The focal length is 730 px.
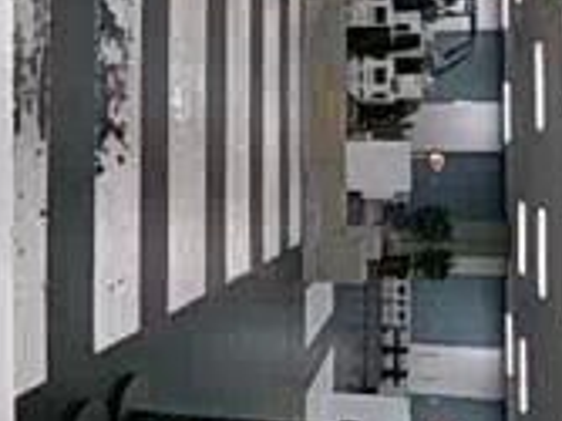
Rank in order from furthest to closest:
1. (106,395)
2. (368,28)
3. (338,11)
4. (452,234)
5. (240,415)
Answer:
(452,234) > (368,28) > (338,11) > (240,415) > (106,395)

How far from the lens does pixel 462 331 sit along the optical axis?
14139 mm

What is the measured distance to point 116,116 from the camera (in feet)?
8.717

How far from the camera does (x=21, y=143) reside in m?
2.033

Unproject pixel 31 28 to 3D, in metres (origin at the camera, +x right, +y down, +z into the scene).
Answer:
(-0.734, -0.533, 2.062)

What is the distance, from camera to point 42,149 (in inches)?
84.01

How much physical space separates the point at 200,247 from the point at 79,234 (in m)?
1.310

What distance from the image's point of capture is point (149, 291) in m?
3.040

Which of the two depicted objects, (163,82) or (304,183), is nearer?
(163,82)

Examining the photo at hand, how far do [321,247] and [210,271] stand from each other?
319.2 centimetres

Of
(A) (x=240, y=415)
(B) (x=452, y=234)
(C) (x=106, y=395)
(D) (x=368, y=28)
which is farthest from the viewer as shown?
(B) (x=452, y=234)

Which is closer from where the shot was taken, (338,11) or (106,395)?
(106,395)

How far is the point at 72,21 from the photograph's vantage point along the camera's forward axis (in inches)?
90.33

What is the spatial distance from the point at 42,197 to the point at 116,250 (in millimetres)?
589

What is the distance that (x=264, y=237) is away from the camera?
5.130m

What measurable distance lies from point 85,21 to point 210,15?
147.2 centimetres

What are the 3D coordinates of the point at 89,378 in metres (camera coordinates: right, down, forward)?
(-0.655, 0.569, 2.499)

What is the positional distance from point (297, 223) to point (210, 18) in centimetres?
294.0

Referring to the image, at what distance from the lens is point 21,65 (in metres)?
2.014

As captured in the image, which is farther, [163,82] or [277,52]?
[277,52]

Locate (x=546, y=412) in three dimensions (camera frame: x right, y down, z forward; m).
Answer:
(3.503, 2.661, 10.273)

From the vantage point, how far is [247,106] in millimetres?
4567

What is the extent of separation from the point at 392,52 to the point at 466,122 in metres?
4.247
